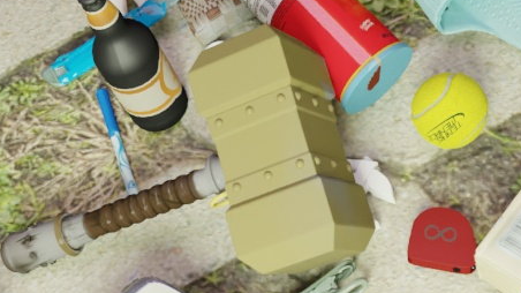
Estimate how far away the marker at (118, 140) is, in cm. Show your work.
Opposite edges: (100, 86), (133, 194)
Actual size across the view ≈ 10.8 cm
Size in pixels = √((133 - 100)² + (194 - 86)²) = 113 px
Focal length ≈ 1060 px
Depth = focal length · actual size / size in pixels = 1060 · 10.8 / 113 = 101.3 cm
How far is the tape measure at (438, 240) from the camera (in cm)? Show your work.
Opposite edges: (408, 242), (476, 242)
Actual size across the view ≈ 5.7 cm
Size in pixels = 476 - 408 = 68 px
Depth = focal length · actual size / size in pixels = 1060 · 5.7 / 68 = 88.9 cm
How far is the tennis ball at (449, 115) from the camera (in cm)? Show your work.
Opposite edges: (410, 108), (488, 108)
Actual size across the view ≈ 6.8 cm
Size in pixels = 488 - 410 = 78 px
Depth = focal length · actual size / size in pixels = 1060 · 6.8 / 78 = 92.4 cm
